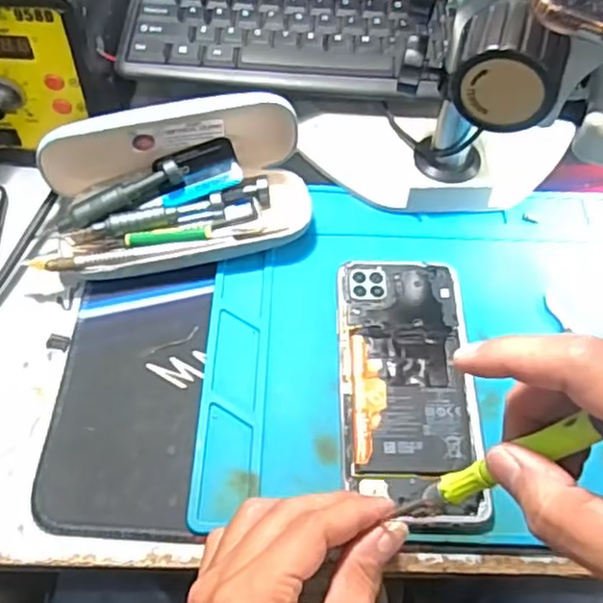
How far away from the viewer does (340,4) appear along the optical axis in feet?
1.599

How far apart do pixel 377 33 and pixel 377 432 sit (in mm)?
279

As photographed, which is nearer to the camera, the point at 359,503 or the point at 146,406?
the point at 359,503

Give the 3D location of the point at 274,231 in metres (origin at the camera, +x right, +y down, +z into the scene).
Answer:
(-0.017, -0.045, 0.432)

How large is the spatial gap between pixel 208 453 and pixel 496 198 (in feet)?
0.839

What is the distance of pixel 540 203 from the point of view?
1.525 ft

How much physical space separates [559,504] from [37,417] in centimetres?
27.9

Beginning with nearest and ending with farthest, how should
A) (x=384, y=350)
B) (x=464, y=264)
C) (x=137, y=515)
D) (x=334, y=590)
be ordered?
(x=334, y=590) < (x=137, y=515) < (x=384, y=350) < (x=464, y=264)

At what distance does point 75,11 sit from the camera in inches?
14.86

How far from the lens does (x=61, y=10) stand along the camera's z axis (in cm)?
37.4

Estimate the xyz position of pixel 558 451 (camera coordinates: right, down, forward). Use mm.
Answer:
(87, 51, 237)

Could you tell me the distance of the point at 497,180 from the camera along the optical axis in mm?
462

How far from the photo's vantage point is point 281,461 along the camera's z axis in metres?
0.369

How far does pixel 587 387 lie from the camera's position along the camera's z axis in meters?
0.209

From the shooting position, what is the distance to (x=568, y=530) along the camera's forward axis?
218 mm

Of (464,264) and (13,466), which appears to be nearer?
(13,466)

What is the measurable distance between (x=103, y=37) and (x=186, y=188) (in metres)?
0.114

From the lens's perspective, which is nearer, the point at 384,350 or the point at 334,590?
the point at 334,590

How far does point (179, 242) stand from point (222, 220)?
0.107 feet

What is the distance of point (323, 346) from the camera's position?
410 mm

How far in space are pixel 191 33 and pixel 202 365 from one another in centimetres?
23.7

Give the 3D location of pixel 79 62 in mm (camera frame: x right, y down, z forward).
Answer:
(-136, -146, 404)

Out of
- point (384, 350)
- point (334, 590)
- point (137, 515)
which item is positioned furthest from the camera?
point (384, 350)
